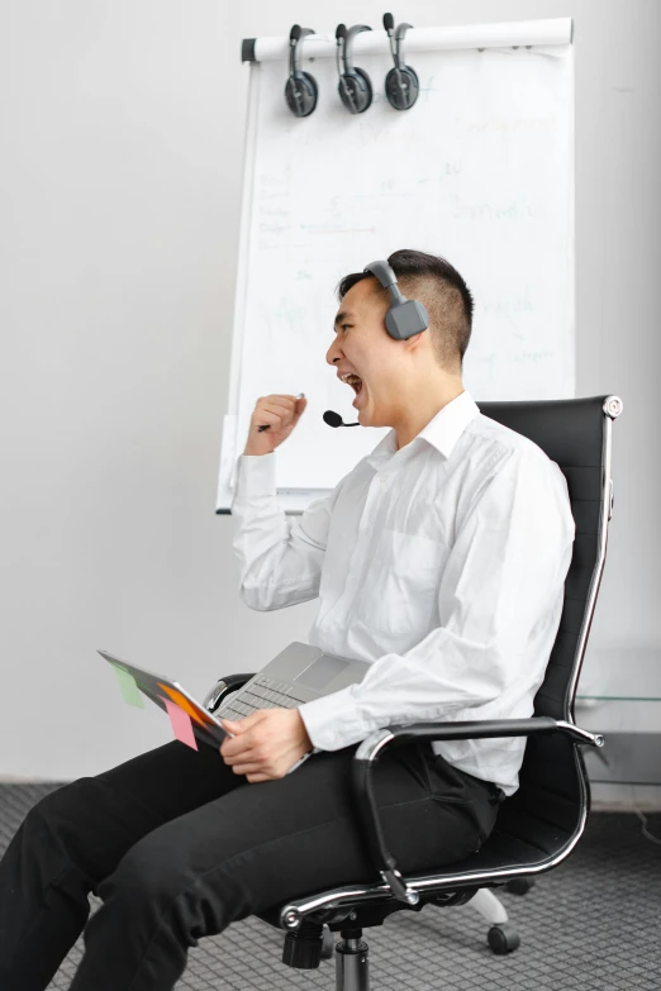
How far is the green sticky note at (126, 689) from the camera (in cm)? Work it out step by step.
Endpoints: (121, 667), (136, 707)
Real span ≈ 5.5 cm
Apparent span = √((136 − 121)² + (707 − 667)²) = 43 px
Focal length ≈ 1040 px
Distance from the camera = focal length × real span / apparent span = 1040 × 5.5 / 43 = 133.0 cm
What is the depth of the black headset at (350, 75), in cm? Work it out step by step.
Endpoints: (353, 25), (355, 114)
Real span ≈ 19.1 cm
Apparent span = √((355 − 353)² + (114 − 25)²) = 89 px
Distance from the camera = focal length × real span / apparent span = 1040 × 19.1 / 89 = 223.2 cm
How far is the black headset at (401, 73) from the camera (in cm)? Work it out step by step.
Endpoints: (392, 15), (394, 109)
Real span ≈ 20.1 cm
Apparent span = √((394 − 392)² + (109 − 15)²) = 94 px
Distance from the camera = focal length × real span / apparent span = 1040 × 20.1 / 94 = 222.4 cm
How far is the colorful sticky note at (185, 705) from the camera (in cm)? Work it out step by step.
Endpoints: (158, 681), (210, 725)
Real span ≈ 7.6 cm
Apparent span = √((210 − 158)² + (725 − 681)²) = 68 px
Distance from the camera = focal length × real span / apparent span = 1040 × 7.6 / 68 = 116.2 cm
